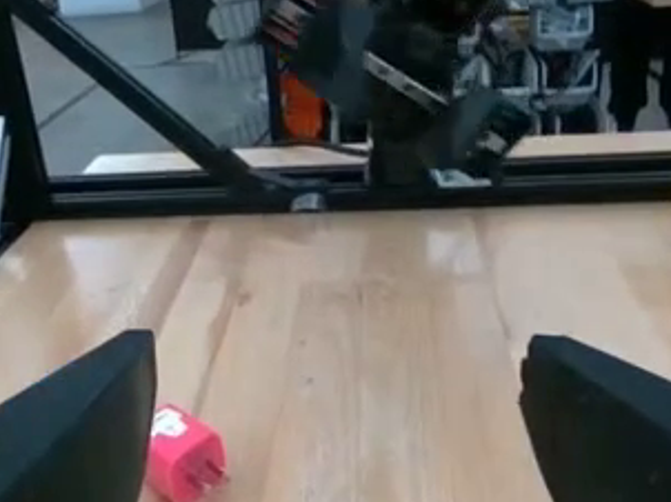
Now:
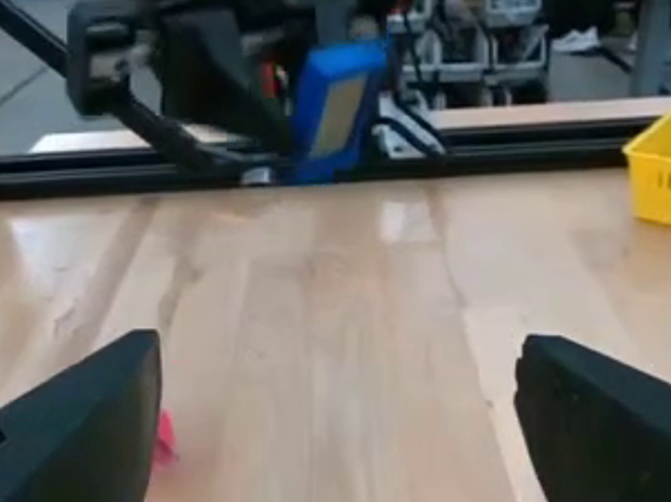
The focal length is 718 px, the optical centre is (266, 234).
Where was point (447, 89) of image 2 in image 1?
[495, 114]
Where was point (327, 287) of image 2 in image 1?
[375, 315]
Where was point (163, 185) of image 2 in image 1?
[214, 209]
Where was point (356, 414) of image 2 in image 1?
[403, 443]
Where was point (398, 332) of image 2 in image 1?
[446, 362]
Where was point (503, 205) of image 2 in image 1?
[553, 236]
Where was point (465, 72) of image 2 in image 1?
[514, 96]
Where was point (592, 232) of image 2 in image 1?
[644, 266]
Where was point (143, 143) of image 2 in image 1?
[194, 166]
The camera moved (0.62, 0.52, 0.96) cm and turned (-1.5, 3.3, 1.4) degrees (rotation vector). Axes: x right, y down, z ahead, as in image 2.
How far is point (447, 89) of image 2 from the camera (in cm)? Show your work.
Match in image 1: (495, 114)
Lens distortion: small
Without the rotation = (495, 114) rotated by (1.5, -3.3, -1.4) degrees = (448, 92)
Parallax in y = 92 - 89 = 3 px, too small to triangulate
Depth by eye ~ 228.9 cm
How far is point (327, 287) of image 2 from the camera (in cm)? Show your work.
Match in image 1: (375, 315)
Lens distortion: small
Without the rotation = (375, 315) rotated by (1.5, -3.3, -1.4) degrees = (334, 293)
Parallax in x = 334 - 327 = 7 px, too small to triangulate
Depth by eye ~ 49.6 cm
